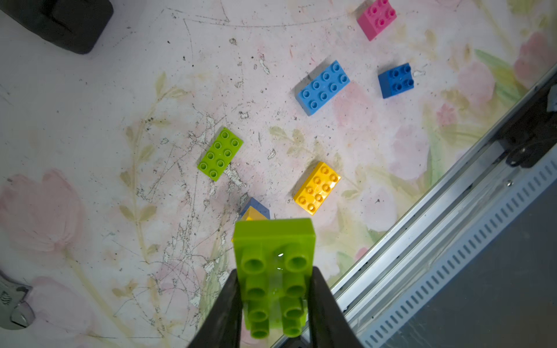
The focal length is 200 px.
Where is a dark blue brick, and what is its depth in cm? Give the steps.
Pixel: (395, 80)
Opposite edges: (392, 69), (400, 93)
Apparent size = √((400 - 392)² + (93 - 69)²) = 25 px
Physical size ≈ 3.1 cm
Distance = focal length · physical size / apparent size = 200 · 3.1 / 25 = 24.8 cm
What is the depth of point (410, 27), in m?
0.27
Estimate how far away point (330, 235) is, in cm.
29.5
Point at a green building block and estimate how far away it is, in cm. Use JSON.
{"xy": [273, 244], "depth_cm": 7.5}
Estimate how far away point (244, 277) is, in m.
0.08
